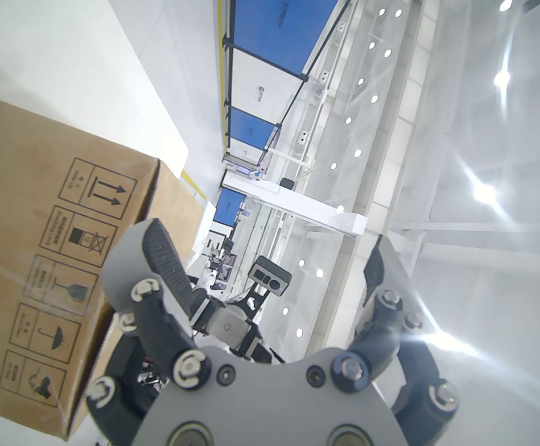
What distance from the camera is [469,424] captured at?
8.585 feet

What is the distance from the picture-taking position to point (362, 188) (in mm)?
5590

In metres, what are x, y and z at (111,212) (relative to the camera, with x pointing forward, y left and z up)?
(0.148, 0.113, 0.008)

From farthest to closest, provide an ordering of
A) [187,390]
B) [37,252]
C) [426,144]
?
[426,144] > [37,252] > [187,390]

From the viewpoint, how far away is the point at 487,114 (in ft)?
11.701

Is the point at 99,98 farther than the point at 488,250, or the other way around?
the point at 488,250

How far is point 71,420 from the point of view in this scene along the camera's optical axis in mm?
135

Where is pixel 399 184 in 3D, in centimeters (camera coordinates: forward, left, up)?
(506.3, -310.1, 93.0)

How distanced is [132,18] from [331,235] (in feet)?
19.243

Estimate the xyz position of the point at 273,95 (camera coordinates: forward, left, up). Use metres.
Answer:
(3.116, -0.052, 1.877)

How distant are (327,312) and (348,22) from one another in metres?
8.382

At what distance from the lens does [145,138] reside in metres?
0.436

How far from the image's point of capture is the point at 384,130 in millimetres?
5417

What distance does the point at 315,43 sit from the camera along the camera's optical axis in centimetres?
216.7

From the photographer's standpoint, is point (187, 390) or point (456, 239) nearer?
point (187, 390)

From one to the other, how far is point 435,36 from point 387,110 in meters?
2.306

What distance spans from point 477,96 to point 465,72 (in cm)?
82.5

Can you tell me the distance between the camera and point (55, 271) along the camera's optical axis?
0.448ft

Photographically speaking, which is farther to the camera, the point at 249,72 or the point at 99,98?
the point at 249,72

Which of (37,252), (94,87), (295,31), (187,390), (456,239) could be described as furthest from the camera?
(456,239)

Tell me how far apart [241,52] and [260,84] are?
50.2 cm

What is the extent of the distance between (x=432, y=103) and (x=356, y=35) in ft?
11.827

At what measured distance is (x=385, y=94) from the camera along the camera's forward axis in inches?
214.63
